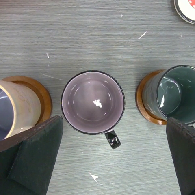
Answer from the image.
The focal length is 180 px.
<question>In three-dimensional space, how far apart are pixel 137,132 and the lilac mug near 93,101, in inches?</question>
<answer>The distance is about 4.2 inches.</answer>
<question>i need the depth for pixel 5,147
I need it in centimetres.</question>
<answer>8.6 centimetres.</answer>
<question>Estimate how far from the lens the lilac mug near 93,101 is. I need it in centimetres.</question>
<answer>33.0 centimetres, roughly.</answer>
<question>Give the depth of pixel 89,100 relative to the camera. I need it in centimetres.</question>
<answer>33.0 centimetres from the camera.</answer>
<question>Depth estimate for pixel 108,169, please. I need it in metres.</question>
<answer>The camera is 0.337 metres from pixel 108,169.</answer>
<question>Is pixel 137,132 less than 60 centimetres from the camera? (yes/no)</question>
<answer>yes</answer>
